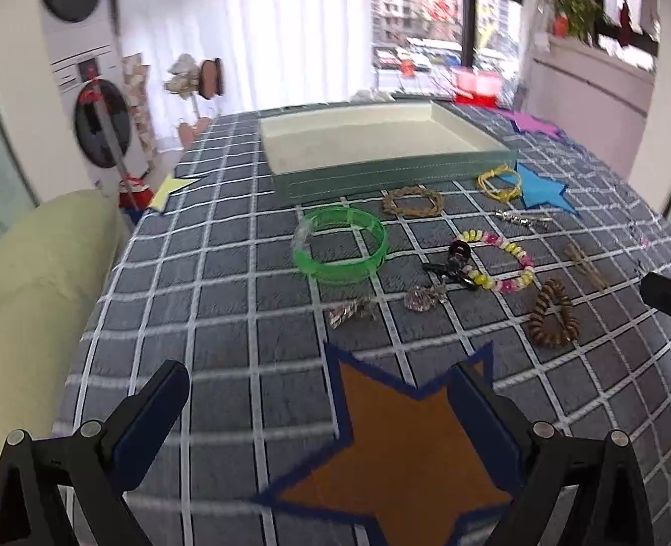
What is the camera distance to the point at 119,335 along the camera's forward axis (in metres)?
0.184

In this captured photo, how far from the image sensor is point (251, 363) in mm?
173

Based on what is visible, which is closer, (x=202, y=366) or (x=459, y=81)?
(x=202, y=366)

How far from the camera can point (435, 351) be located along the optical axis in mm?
175

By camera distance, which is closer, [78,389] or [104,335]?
[78,389]

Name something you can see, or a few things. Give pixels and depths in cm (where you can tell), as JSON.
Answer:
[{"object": "green sofa", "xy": [12, 292]}, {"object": "brown coil bracelet", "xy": [554, 315]}, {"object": "green tray", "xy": [385, 176], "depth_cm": 28.8}, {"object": "green bangle", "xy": [340, 252]}, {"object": "yellow cord bracelet", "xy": [498, 181]}, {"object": "woven tan ring", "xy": [413, 201]}]

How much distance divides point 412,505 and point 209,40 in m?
2.131

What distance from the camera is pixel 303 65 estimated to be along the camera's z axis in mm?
1570

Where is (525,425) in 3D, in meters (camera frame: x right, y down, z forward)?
(0.052, 0.041, 0.066)

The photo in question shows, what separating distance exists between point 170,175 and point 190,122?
176.8 cm

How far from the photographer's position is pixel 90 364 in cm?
16.4

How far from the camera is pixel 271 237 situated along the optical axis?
25.4 cm

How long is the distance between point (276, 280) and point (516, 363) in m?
0.173

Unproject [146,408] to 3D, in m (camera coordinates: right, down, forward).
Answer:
(-0.052, 0.038, 0.070)

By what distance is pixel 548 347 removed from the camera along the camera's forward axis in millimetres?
169

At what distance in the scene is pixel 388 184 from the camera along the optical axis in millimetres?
296

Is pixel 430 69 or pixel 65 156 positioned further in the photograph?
pixel 430 69

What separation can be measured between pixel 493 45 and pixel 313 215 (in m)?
2.427
